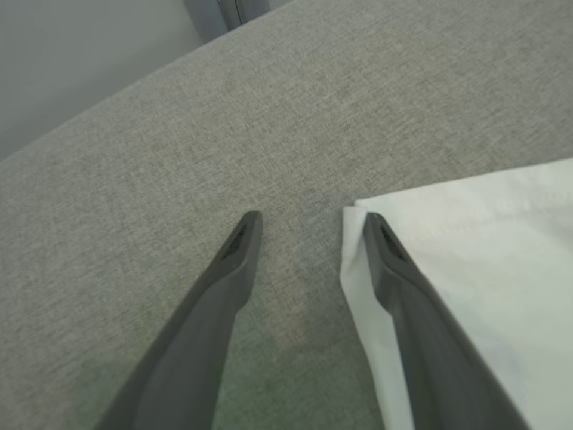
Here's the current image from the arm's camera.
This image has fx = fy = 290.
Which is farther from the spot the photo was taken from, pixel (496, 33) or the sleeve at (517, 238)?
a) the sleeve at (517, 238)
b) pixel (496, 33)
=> b) pixel (496, 33)
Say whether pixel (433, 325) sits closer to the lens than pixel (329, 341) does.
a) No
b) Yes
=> b) Yes
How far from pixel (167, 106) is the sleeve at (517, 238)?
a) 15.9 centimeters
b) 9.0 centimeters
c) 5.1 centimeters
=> a) 15.9 centimeters
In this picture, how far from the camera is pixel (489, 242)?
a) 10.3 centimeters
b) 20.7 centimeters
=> a) 10.3 centimeters
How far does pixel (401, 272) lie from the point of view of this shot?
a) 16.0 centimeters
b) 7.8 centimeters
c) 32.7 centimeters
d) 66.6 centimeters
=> b) 7.8 centimeters
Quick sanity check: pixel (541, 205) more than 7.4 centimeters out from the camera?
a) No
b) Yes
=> b) Yes
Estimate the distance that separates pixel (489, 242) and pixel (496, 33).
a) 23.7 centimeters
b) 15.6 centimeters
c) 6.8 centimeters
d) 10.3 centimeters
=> d) 10.3 centimeters
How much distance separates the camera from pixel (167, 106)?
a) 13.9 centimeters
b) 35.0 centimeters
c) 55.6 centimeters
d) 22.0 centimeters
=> a) 13.9 centimeters
